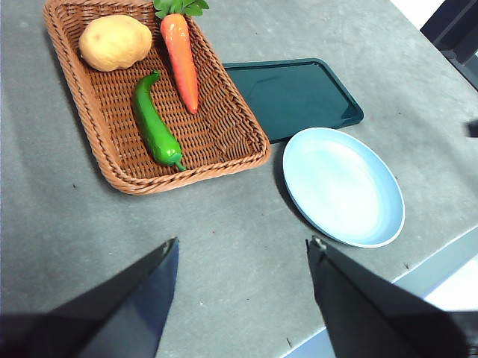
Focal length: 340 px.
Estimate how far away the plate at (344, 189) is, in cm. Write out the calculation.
Physical span: about 19.8 cm
Edge pixels: (292, 137), (393, 238)
Span in the image = sqrt((393 - 292)^2 + (238 - 137)^2) = 143 px
Distance = focal length * physical span / span in the image = 340 * 19.8 / 143 = 47.1 cm
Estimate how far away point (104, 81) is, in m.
0.43
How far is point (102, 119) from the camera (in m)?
0.39
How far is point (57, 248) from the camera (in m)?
0.32
